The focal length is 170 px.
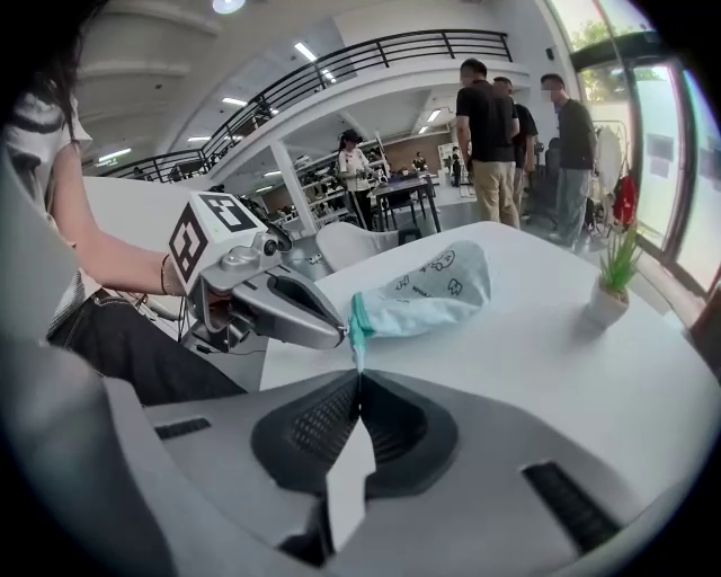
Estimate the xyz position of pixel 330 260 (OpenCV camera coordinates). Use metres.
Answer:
(-0.115, -0.098, 0.653)

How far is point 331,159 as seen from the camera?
3.053m

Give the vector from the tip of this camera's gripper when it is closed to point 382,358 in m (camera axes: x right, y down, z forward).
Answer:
(0.033, 0.033, 0.083)

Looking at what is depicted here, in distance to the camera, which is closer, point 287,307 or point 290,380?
point 287,307

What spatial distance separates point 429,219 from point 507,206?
1619mm

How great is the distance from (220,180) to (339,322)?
5725 mm

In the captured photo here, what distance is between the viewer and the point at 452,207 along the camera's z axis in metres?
3.075

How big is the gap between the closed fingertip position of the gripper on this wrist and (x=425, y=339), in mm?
119

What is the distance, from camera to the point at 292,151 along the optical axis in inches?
128.65

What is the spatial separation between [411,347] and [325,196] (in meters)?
4.085

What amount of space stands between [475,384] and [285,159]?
431.8cm

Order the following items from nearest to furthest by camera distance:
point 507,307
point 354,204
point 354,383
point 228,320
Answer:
point 354,383
point 228,320
point 507,307
point 354,204

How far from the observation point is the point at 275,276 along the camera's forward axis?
16.8cm

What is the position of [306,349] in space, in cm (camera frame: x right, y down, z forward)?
(-7.8, 9.4, 23.4)

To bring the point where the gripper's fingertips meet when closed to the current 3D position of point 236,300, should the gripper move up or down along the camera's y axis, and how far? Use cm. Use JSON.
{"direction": "up", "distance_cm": 4.1}

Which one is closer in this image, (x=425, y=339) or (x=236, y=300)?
(x=236, y=300)

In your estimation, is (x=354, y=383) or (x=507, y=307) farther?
(x=507, y=307)

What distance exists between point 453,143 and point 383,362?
5.830 meters

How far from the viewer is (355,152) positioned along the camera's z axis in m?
2.075

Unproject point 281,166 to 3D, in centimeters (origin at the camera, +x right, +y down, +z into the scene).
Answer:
(-172.0, -261.0, 305.1)

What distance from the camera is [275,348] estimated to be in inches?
9.93

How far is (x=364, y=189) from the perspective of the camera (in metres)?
2.260

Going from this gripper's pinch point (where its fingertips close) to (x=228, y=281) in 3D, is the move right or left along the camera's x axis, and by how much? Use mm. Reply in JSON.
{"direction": "left", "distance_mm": 102}

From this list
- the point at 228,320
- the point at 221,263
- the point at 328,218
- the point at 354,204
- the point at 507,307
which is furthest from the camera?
the point at 328,218

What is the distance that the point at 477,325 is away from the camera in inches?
7.14

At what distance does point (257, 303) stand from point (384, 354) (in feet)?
0.486

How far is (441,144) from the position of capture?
3652 millimetres
